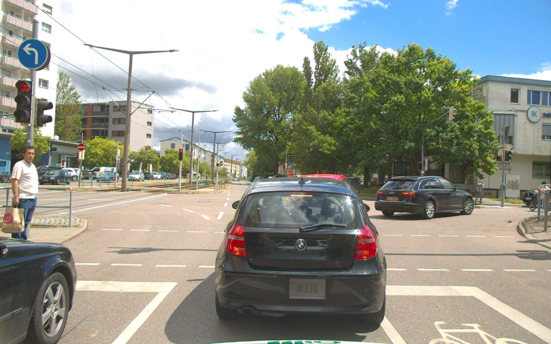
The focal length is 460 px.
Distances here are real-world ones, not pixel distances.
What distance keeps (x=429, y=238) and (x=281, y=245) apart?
765 centimetres

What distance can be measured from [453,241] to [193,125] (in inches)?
2170

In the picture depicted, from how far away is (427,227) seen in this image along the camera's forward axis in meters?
13.3

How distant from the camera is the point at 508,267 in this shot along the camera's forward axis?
7.65 m

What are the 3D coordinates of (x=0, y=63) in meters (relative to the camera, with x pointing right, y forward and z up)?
(-38.71, 64.19, 13.92)

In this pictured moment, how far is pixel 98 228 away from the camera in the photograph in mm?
11712

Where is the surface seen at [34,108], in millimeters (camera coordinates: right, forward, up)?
(-36786, 69380, 8728)

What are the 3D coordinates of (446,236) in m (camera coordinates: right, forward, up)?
(4.08, 11.37, -1.57)

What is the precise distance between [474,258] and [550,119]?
137ft

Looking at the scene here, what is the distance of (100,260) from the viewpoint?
7.66 metres

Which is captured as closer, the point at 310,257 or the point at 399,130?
the point at 310,257

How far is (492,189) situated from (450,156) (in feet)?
37.7

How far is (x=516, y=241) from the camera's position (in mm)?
10613

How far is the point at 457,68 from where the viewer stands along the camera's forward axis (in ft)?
117

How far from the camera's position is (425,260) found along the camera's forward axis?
8.10m

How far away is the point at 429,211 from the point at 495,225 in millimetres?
2610

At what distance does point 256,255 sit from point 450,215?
15.1 meters

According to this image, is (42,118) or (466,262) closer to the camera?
(466,262)

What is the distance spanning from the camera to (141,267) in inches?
284

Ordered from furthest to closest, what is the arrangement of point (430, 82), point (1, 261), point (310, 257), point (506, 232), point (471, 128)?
point (430, 82), point (471, 128), point (506, 232), point (310, 257), point (1, 261)

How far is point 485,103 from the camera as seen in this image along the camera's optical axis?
42.9 metres

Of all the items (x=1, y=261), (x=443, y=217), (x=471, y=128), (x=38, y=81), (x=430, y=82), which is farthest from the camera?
(x=38, y=81)

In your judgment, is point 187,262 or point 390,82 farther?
point 390,82
